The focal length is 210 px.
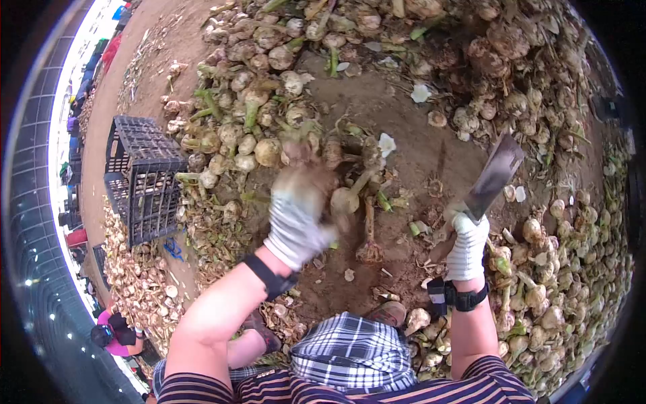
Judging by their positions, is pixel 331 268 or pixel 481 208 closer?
pixel 481 208

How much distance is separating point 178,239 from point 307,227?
26.05 inches

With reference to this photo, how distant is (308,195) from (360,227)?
19.5cm

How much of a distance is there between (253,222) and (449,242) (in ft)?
1.463

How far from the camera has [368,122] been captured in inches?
15.35

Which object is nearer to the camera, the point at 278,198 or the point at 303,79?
the point at 278,198

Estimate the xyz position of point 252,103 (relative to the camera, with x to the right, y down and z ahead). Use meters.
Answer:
(-0.146, -0.211, 0.363)

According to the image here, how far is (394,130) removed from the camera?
0.375 meters

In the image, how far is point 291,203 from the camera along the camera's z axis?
0.275 metres

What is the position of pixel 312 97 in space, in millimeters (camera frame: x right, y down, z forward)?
(-29, -243, 412)

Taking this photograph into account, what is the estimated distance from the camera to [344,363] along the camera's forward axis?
158 mm

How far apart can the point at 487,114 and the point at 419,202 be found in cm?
24.5

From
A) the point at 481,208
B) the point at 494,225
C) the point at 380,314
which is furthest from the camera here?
the point at 380,314

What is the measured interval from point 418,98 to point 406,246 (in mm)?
301

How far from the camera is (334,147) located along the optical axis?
372 mm

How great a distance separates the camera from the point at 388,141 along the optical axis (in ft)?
1.224

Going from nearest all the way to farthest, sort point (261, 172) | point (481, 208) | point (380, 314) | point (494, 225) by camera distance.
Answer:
point (481, 208), point (494, 225), point (380, 314), point (261, 172)

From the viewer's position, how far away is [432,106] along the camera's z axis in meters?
0.342

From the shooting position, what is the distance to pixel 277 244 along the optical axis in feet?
0.971

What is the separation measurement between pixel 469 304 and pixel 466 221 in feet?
0.422

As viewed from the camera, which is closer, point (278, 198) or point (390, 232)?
point (278, 198)

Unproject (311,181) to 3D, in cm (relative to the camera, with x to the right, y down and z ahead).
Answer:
(-1.8, -3.4, 26.7)

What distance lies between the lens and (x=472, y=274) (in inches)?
9.16
